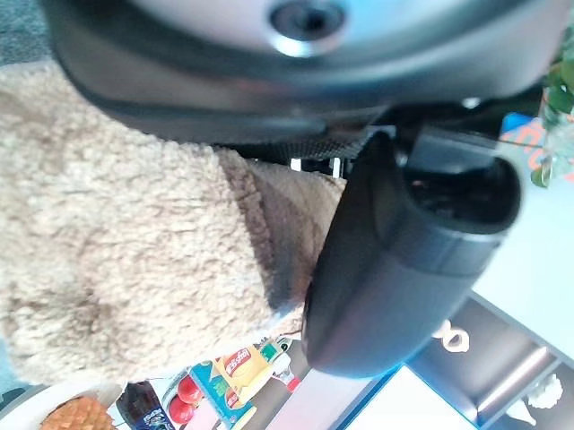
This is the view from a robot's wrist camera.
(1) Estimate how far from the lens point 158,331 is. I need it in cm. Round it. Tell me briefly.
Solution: That's 7 centimeters.
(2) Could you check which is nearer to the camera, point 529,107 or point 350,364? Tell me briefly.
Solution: Point 529,107 is the nearer one.
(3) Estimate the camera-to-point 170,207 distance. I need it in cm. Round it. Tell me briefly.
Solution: The camera is 7 centimeters from point 170,207.
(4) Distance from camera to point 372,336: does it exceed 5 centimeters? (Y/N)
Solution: Y
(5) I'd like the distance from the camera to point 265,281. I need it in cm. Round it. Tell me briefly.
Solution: The depth is 8 centimeters.
